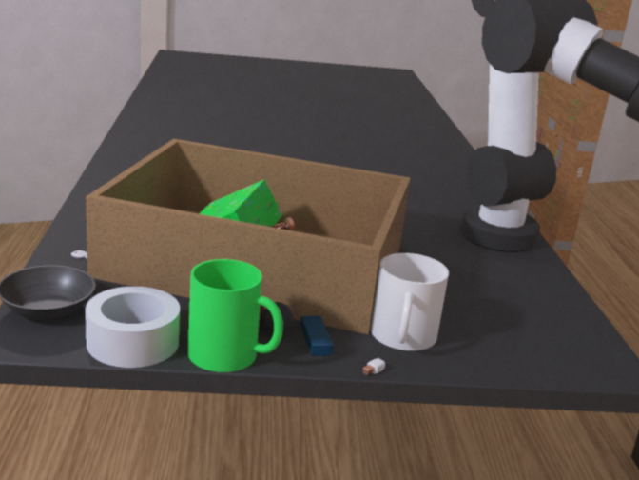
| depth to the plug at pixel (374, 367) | 95.8 cm |
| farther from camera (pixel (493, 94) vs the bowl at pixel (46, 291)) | pixel (493, 94) |
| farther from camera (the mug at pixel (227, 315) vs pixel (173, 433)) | pixel (173, 433) |
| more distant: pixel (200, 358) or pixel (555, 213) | pixel (555, 213) |
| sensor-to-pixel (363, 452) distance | 220.9 cm |
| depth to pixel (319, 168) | 128.4 cm |
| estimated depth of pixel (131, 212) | 105.9 cm |
